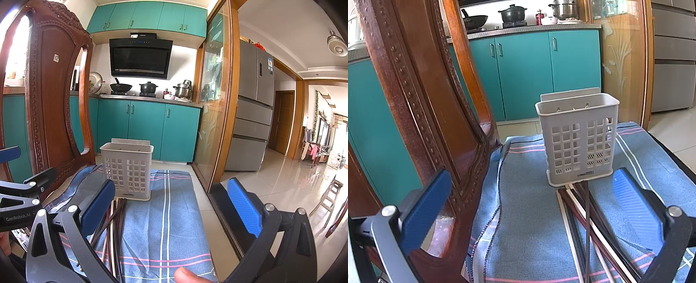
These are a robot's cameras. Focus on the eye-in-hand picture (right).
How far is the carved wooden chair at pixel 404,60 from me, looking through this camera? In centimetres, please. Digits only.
18.2
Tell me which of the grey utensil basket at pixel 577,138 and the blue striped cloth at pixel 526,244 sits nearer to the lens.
blue striped cloth
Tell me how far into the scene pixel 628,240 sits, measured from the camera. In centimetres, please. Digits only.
24.4
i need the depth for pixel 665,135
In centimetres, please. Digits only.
123.4
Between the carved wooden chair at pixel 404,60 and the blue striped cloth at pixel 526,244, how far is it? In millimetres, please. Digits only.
298
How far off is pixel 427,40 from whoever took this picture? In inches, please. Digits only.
9.6
